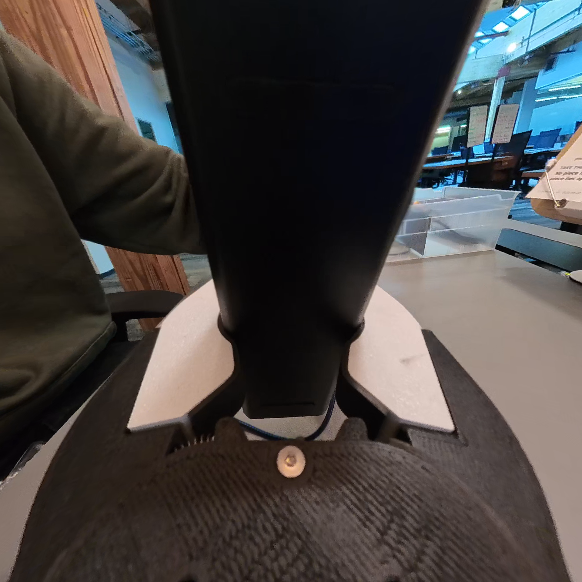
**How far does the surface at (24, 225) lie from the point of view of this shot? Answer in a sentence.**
The camera is separated from the surface at (24, 225) by 26.3 centimeters.

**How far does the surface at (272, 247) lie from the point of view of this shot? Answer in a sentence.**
The camera is separated from the surface at (272, 247) by 6.4 centimeters.

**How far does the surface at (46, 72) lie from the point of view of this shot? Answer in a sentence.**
The camera is separated from the surface at (46, 72) by 28.0 centimeters.

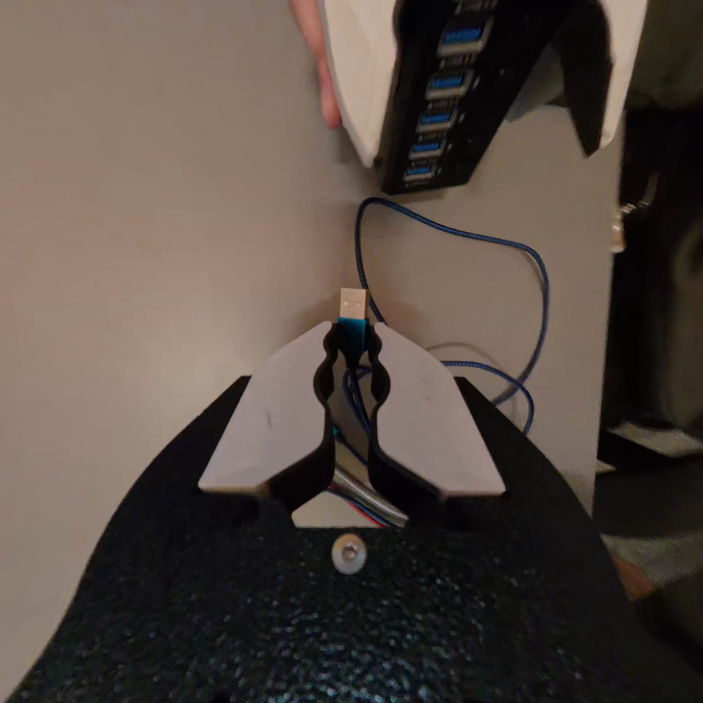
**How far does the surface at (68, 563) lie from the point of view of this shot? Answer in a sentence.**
The camera is separated from the surface at (68, 563) by 19.8 centimeters.

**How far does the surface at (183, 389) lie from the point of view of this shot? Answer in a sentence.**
The camera is separated from the surface at (183, 389) by 19.8 centimeters.

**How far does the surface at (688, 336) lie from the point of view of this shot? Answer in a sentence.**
The camera is separated from the surface at (688, 336) by 27.5 centimeters.

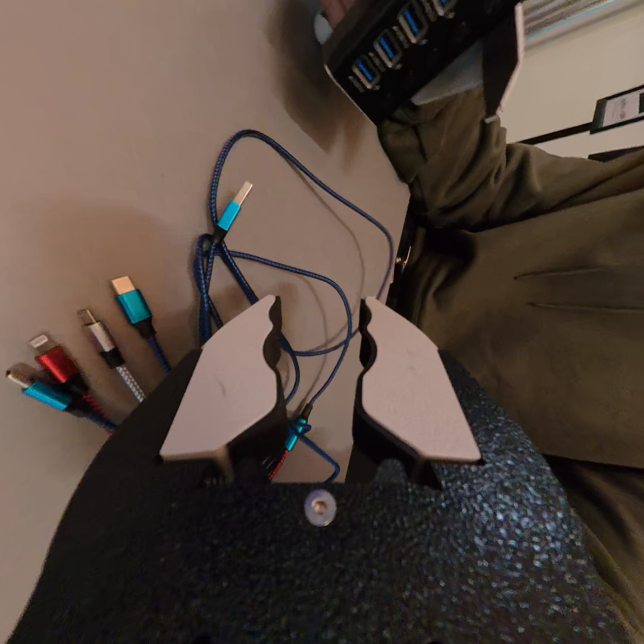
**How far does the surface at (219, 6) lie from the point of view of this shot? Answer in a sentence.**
The camera is separated from the surface at (219, 6) by 14.8 centimeters.

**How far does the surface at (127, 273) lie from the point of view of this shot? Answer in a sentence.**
The camera is separated from the surface at (127, 273) by 13.1 centimeters.

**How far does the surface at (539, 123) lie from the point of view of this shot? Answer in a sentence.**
The camera is separated from the surface at (539, 123) by 247.0 centimeters.

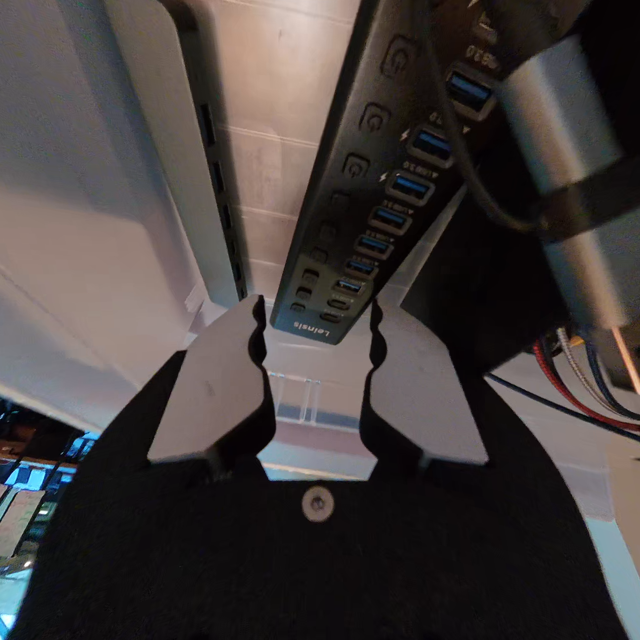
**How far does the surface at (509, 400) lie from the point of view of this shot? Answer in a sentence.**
The camera is separated from the surface at (509, 400) by 19.0 centimeters.

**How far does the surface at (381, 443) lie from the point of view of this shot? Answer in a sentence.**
The camera is separated from the surface at (381, 443) by 7.2 centimeters.

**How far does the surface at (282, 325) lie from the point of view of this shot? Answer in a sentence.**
The camera is separated from the surface at (282, 325) by 16.9 centimeters.

